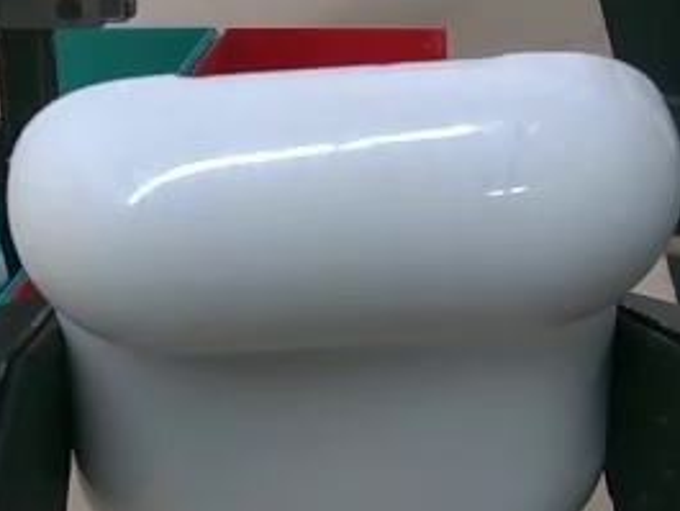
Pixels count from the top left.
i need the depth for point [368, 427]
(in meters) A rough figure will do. About 0.09 meters from the camera.
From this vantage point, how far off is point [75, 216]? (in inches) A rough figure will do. The camera is 3 inches from point [75, 216].
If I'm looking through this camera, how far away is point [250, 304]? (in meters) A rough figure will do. Around 0.08 meters.
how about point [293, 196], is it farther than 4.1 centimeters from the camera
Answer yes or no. Yes.
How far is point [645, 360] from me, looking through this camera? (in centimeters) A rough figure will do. Around 9 centimeters.
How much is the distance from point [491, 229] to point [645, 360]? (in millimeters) Looks like 23 millimeters.
